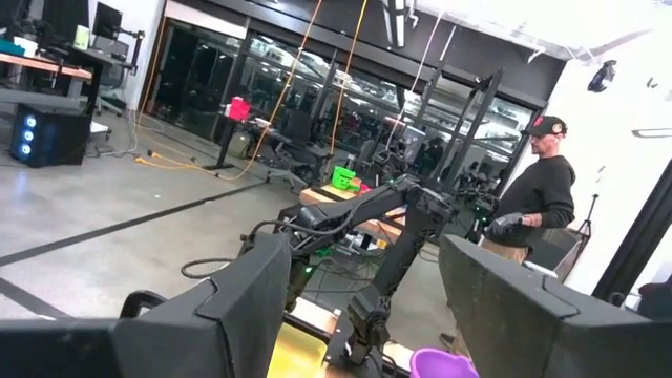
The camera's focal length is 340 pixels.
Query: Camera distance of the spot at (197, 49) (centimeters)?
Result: 514.7cm or so.
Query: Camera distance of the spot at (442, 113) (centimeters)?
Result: 472.2cm or so.
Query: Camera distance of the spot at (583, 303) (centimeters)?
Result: 6.3cm or so.
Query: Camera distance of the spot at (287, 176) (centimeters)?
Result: 516.3cm or so.
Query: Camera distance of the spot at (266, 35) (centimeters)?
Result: 493.1cm or so.
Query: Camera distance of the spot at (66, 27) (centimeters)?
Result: 316.8cm or so.
